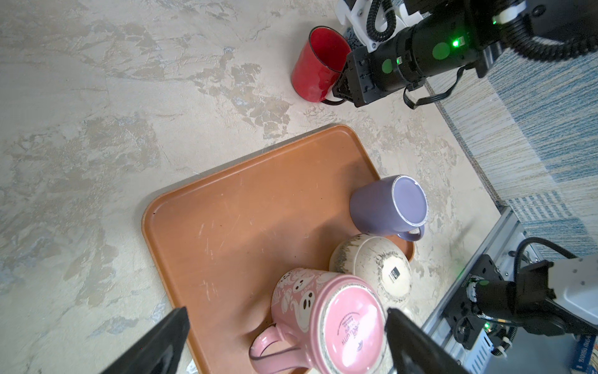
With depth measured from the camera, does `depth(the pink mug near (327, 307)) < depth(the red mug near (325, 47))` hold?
yes
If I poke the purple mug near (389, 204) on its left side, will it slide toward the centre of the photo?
no
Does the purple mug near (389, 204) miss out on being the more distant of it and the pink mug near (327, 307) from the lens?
no
